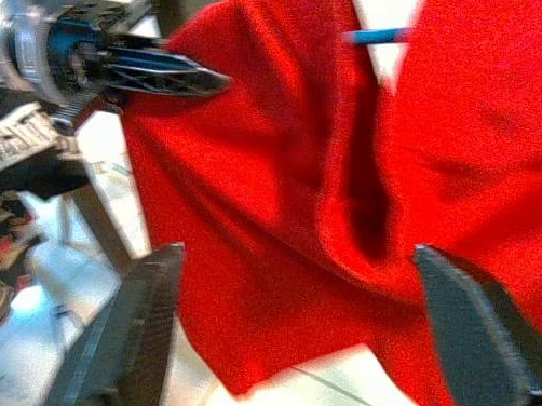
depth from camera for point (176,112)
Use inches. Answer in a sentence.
Its depth is about 10.6 inches.
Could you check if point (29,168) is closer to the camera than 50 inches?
Yes
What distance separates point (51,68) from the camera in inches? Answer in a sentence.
The camera is 10.3 inches from point (51,68).
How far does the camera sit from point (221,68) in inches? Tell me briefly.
Estimated at 9.6 inches.
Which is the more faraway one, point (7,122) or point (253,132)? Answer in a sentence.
Point (7,122) is the farther one.
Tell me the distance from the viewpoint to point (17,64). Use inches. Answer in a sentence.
Its depth is about 10.6 inches.
